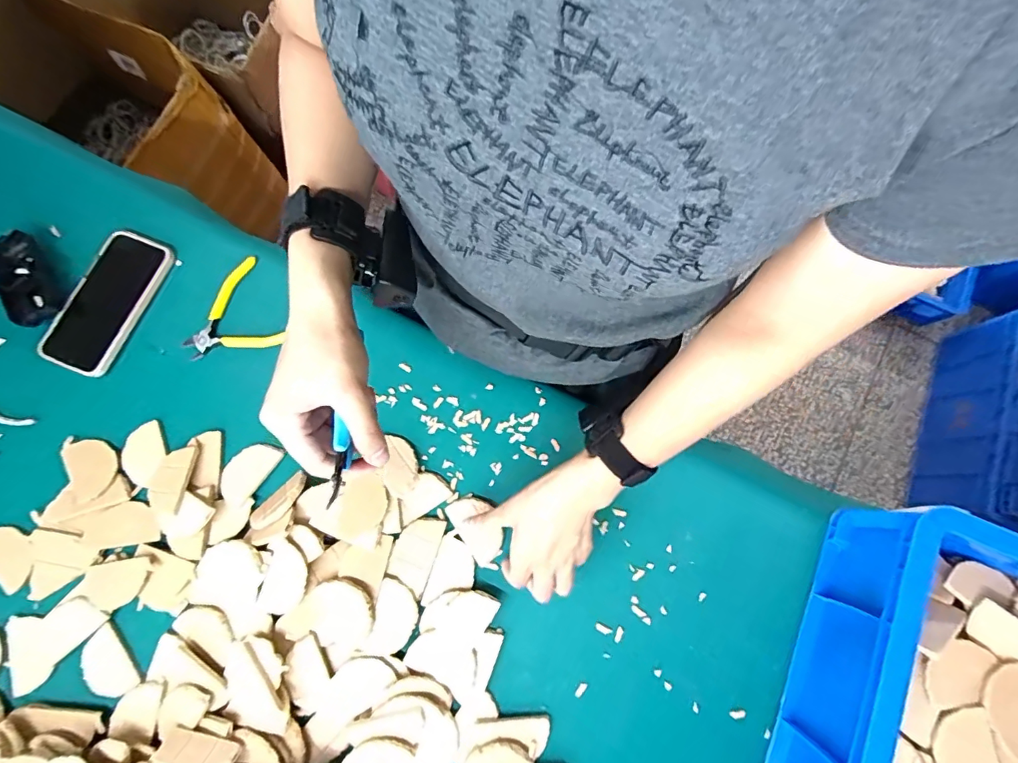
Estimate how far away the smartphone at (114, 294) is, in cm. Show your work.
Edge pixels: (148, 238), (66, 368)
Real size across the line of sight ≈ 17.3 cm
Size in pixels = sqrt((148 - 66)^2 + (368 - 238)^2) = 154 px
Focal length ≈ 460 px
Distance from the camera = focal length * real size / size in pixels = 460 * 17.3 / 154 = 51.7 cm
